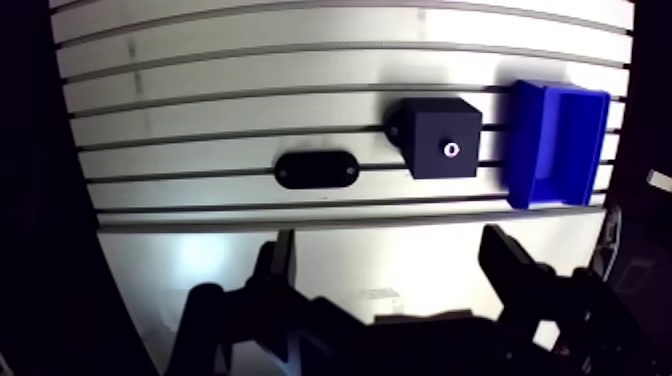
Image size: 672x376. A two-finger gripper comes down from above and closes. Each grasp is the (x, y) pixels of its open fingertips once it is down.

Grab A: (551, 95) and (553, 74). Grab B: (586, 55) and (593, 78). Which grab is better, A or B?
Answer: A

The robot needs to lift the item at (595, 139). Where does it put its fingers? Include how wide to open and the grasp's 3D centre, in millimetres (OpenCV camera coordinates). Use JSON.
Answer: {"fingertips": [[566, 101], [575, 70]], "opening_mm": 41, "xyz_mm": [302, -128, 380]}

